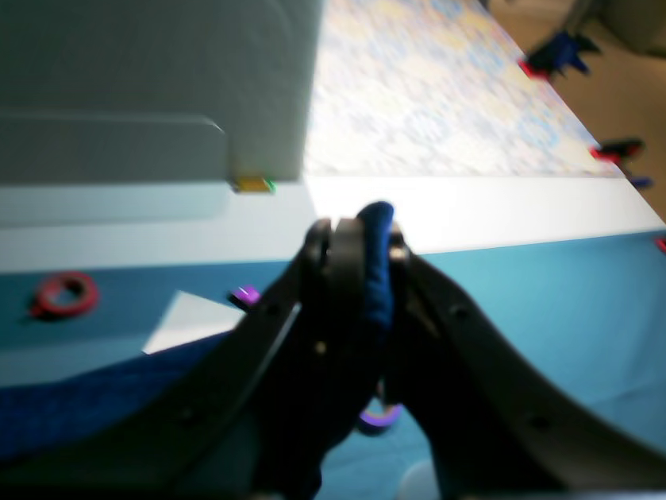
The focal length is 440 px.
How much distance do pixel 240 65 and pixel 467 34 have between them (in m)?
0.742

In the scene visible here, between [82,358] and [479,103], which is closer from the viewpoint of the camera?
[82,358]

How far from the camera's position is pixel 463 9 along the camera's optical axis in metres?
1.085

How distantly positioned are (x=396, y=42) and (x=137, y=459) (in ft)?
3.220

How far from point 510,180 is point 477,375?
69.3cm

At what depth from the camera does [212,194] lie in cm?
56.1

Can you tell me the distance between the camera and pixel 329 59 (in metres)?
0.815

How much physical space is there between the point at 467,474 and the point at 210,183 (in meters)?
0.545

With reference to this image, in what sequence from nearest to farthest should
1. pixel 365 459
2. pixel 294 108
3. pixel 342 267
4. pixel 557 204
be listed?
pixel 342 267 → pixel 365 459 → pixel 294 108 → pixel 557 204

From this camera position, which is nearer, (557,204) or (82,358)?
(82,358)

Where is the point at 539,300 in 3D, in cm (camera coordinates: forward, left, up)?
(54.6, -26.9, -6.5)

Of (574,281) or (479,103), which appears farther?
(479,103)

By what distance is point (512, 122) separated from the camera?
0.800m

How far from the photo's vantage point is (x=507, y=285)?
1.811 ft

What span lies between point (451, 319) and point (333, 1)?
1044 mm

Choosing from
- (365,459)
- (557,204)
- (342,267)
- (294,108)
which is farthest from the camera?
(557,204)

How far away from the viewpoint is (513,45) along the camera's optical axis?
100.9 centimetres

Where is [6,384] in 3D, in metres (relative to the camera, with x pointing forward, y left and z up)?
(0.387, 0.276, -0.114)

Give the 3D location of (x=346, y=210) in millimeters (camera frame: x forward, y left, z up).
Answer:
(584, -19, 53)

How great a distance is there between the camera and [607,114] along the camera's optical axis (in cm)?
204.1

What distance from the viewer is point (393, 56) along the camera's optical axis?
86.6 cm

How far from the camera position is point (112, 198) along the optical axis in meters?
0.528

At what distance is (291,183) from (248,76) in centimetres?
15.9
